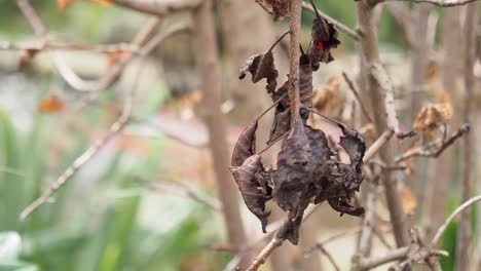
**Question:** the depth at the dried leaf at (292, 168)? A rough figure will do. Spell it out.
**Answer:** Eighty centimetres

